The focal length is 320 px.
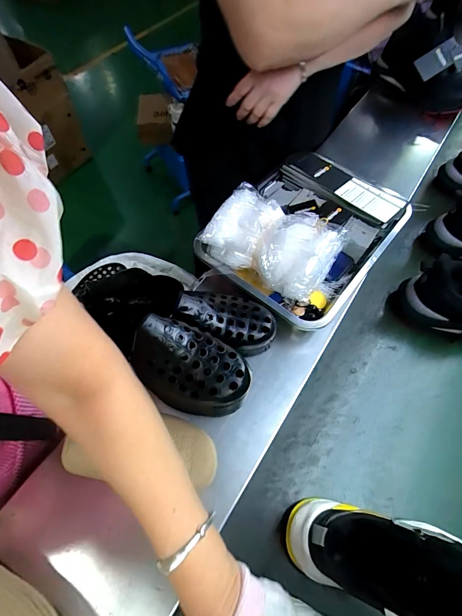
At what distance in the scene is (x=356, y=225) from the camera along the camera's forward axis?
568 millimetres

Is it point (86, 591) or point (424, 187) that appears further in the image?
point (424, 187)

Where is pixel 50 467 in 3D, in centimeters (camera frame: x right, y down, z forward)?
(-24.5, 21.6, 43.9)

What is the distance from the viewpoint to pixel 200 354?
1.247ft

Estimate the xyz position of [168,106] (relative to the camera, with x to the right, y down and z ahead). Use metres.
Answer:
(-0.257, -0.827, 1.332)

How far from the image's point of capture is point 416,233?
656 millimetres

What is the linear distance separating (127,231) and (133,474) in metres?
1.663

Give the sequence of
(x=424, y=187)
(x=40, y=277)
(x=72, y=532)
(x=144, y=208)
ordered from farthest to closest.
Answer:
(x=144, y=208) → (x=424, y=187) → (x=72, y=532) → (x=40, y=277)

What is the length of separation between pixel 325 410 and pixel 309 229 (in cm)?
26.9

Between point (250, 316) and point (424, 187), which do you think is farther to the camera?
point (424, 187)

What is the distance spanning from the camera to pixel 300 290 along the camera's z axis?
482mm

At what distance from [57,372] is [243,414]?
0.297 m

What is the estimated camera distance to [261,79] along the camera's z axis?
50.2 centimetres

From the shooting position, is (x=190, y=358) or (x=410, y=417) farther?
(x=410, y=417)

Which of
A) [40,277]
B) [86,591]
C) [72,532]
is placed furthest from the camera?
[72,532]

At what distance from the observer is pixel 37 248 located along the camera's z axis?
0.168m

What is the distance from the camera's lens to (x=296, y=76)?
513mm

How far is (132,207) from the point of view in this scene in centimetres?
173.0

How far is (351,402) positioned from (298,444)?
0.105 m

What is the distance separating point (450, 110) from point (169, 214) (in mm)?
1156

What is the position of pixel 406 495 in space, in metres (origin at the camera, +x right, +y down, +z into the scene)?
(0.238, 0.254, 0.438)

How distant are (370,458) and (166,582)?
0.994 feet

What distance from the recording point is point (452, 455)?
1.546 feet
